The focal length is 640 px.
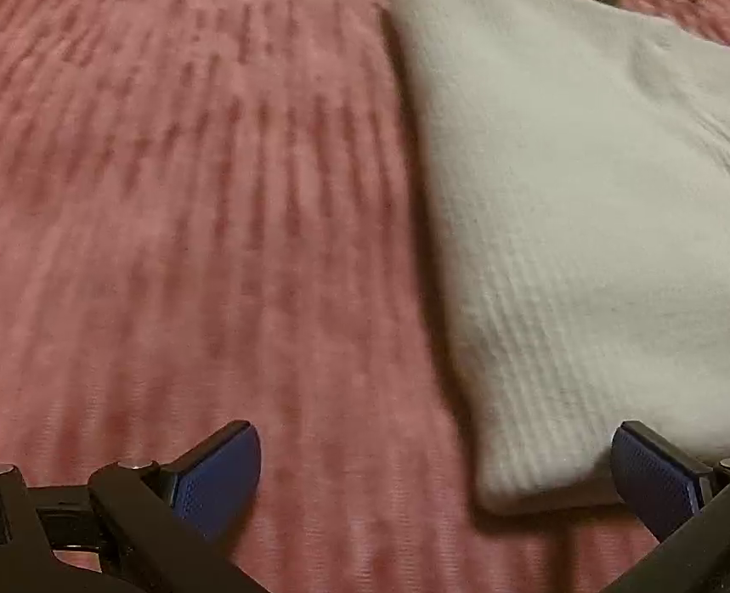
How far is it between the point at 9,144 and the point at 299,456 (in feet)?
0.554

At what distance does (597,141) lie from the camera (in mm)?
208

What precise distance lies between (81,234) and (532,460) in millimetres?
159

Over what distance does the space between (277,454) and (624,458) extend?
0.088 meters

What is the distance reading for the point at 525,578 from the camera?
154 millimetres

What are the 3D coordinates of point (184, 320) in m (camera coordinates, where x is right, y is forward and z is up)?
(-0.054, 0.186, -0.007)

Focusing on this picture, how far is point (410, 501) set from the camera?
16.2cm

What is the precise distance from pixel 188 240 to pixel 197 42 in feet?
0.402

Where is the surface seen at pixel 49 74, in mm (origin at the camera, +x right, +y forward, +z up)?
(-144, 248, 97)

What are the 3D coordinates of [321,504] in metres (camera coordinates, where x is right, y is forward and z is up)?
(-0.012, 0.157, -0.053)

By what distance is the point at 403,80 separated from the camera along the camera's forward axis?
28.3 cm

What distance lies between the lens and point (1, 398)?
0.159 meters

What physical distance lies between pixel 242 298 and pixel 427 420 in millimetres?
67

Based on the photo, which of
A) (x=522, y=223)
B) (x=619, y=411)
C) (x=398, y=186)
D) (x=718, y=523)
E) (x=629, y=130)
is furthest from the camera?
(x=398, y=186)

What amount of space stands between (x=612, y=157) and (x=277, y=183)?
119 millimetres

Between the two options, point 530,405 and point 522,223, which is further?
point 522,223

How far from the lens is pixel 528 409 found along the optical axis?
15.8 cm

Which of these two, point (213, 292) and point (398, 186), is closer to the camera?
point (213, 292)

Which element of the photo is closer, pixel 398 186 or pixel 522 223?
pixel 522 223

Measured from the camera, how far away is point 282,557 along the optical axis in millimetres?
147

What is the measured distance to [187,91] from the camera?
0.253m

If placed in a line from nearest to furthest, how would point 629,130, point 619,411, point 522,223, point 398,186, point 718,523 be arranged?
point 718,523, point 619,411, point 522,223, point 629,130, point 398,186

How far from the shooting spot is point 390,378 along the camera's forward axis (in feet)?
0.607
